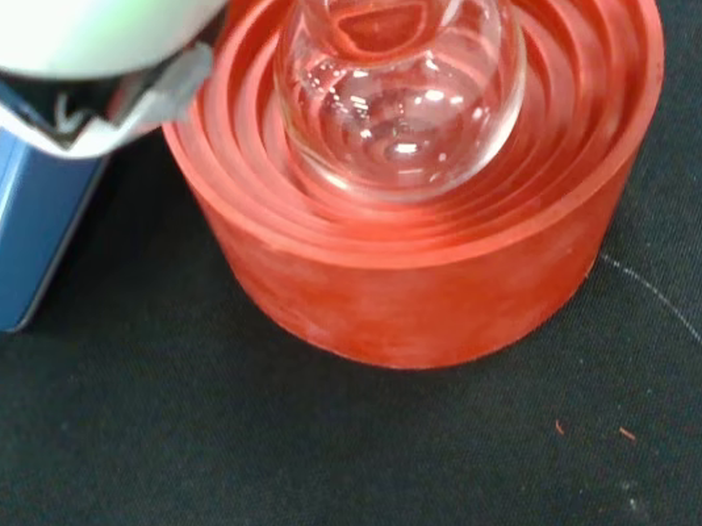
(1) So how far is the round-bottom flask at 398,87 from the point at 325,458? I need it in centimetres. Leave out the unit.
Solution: 7.6
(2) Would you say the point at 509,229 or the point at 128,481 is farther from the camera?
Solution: point at 128,481
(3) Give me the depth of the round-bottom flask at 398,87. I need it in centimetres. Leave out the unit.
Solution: 15.0
